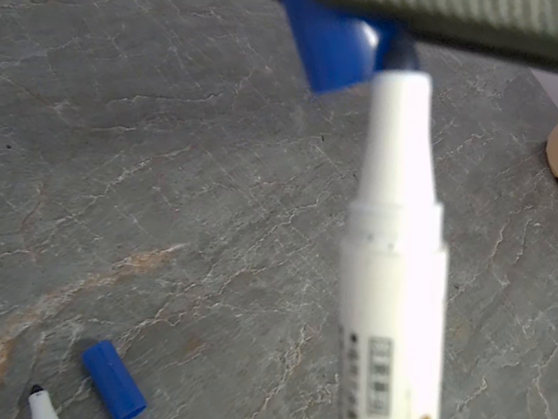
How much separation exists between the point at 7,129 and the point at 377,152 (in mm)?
285

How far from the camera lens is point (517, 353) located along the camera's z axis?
0.338m

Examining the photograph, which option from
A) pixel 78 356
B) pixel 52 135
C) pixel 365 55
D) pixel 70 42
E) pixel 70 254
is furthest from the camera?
pixel 70 42

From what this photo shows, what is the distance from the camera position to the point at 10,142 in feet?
0.965

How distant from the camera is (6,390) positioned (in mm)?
230

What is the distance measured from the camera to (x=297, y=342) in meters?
0.286

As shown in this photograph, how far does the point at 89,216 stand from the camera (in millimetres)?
286

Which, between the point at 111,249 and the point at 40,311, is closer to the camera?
the point at 40,311

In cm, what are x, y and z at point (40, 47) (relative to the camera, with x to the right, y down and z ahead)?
(-13.6, -8.8, 33.6)

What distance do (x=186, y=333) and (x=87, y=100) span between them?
0.481ft

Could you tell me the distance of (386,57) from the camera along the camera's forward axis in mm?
61

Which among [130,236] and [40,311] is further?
[130,236]

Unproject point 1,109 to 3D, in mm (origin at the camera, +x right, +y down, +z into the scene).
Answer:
(-143, -48, 303)

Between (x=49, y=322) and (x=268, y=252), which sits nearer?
(x=49, y=322)

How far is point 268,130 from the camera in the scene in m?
0.369

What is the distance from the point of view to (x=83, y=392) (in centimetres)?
23.9

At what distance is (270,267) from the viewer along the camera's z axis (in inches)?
12.10

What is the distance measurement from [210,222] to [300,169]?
82 mm

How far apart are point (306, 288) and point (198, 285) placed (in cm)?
6.5

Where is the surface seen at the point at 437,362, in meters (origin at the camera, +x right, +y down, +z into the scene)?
(0.019, 0.017, 0.058)

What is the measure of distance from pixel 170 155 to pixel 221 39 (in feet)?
0.390

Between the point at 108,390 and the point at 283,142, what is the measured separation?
0.195 m

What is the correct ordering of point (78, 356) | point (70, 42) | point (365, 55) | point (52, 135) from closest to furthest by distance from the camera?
point (365, 55) → point (78, 356) → point (52, 135) → point (70, 42)
